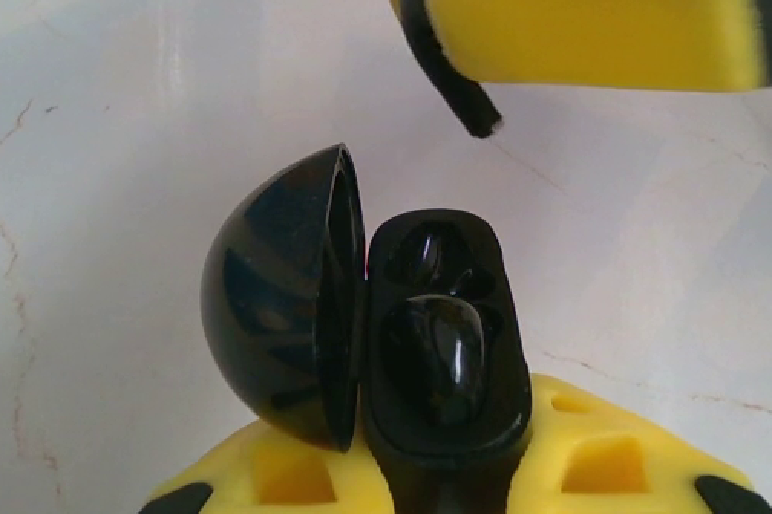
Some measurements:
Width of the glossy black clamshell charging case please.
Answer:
4.5 centimetres
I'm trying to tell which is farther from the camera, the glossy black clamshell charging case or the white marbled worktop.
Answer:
The white marbled worktop
